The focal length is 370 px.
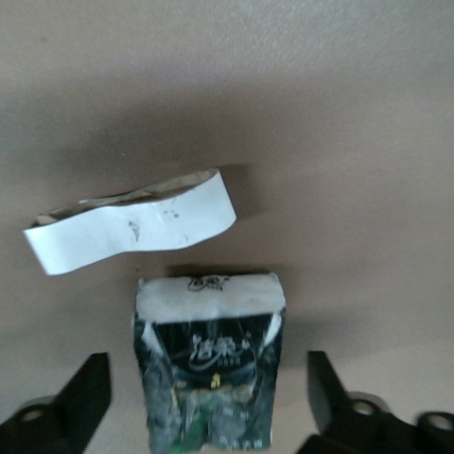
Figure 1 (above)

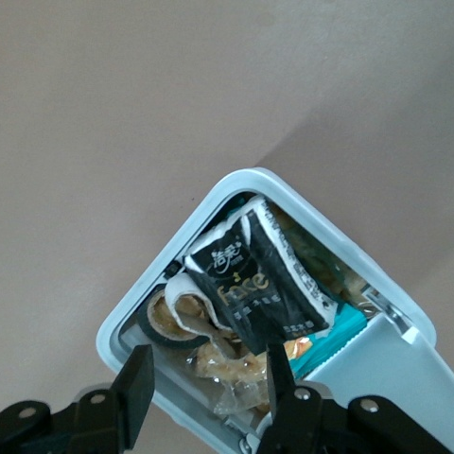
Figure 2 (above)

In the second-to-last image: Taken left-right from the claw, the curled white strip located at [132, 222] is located 2 centimeters left.
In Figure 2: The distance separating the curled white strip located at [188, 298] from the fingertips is 5 centimeters.
